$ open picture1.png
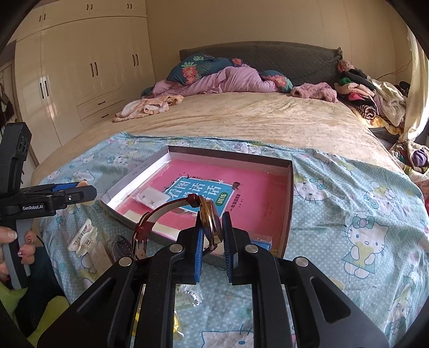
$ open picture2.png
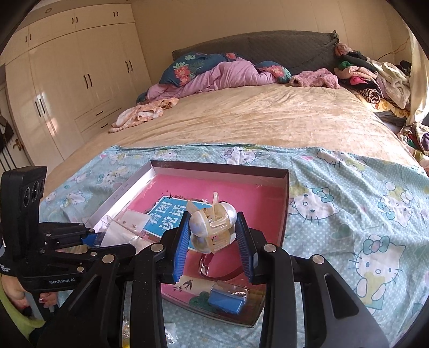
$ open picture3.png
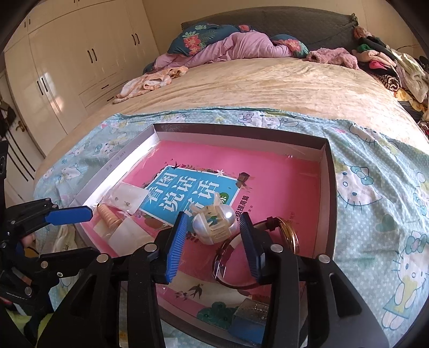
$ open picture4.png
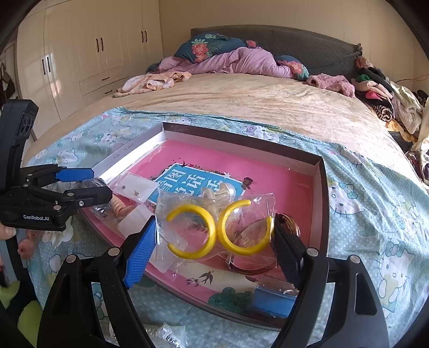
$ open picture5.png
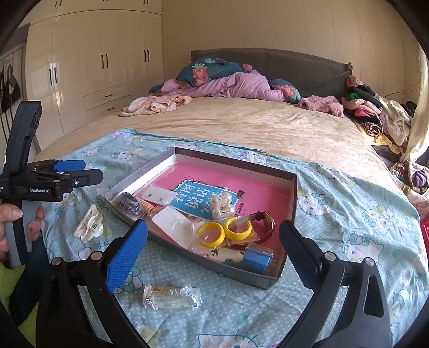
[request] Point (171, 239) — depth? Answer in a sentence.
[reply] As far as I can tell, point (171, 239) is 21.8 centimetres from the camera.
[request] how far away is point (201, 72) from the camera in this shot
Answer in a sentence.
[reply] In camera coordinates, point (201, 72) has a depth of 124.2 centimetres.
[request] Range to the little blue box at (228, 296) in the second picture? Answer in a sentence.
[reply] The camera is separated from the little blue box at (228, 296) in the second picture by 11.1 centimetres.
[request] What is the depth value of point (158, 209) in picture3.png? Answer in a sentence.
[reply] The camera sees point (158, 209) in picture3.png at a depth of 18.6 centimetres.
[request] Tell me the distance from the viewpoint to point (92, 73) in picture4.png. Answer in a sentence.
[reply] The distance from the camera to point (92, 73) in picture4.png is 137.1 centimetres.
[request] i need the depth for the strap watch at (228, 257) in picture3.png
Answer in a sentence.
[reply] The strap watch at (228, 257) in picture3.png has a depth from the camera of 12.7 centimetres.
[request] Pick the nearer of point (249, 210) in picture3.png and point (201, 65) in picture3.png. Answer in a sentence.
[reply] Of point (249, 210) in picture3.png and point (201, 65) in picture3.png, the shallower in depth is point (249, 210) in picture3.png.
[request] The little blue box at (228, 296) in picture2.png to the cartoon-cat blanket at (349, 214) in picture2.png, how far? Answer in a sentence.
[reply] The direct distance between the little blue box at (228, 296) in picture2.png and the cartoon-cat blanket at (349, 214) in picture2.png works out to 20.3 centimetres.
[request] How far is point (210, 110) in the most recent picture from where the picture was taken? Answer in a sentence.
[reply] The distance from the camera to point (210, 110) in the most recent picture is 92.2 centimetres.
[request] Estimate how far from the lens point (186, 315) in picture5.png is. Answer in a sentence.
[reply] In camera coordinates, point (186, 315) in picture5.png has a depth of 14.1 centimetres.
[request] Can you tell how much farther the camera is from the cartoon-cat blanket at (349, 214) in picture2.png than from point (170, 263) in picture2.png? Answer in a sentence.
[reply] From the viewpoint, the cartoon-cat blanket at (349, 214) in picture2.png is farther than point (170, 263) in picture2.png by approximately 10.5 centimetres.
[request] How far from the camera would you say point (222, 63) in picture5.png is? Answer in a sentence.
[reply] Along the camera's viewing axis, point (222, 63) in picture5.png is 134.2 centimetres out.
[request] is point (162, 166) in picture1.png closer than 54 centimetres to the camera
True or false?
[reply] true
